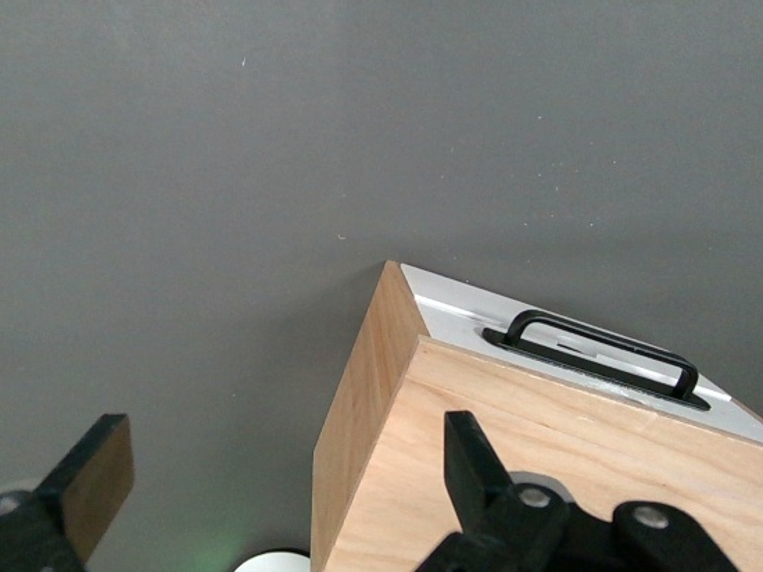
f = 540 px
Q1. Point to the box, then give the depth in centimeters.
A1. <416, 461>, 40.5 cm

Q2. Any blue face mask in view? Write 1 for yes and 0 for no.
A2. 0

